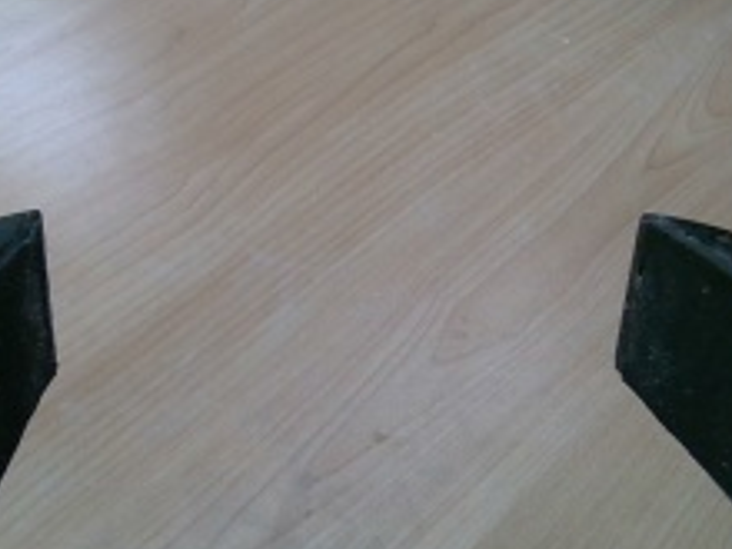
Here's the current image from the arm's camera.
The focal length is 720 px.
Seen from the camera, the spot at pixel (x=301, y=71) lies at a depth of 0.354 m.
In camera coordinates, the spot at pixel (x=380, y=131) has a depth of 0.327 m.
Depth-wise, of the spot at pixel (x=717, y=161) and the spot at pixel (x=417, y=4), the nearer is the spot at pixel (x=717, y=161).
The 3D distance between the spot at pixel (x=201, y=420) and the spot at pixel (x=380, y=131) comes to 0.156 m.
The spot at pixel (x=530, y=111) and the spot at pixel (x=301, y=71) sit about 0.111 m from each other.
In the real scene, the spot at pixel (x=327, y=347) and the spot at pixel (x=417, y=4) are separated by 0.217 m, point to point.
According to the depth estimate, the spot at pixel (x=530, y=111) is 0.335 m from the camera.
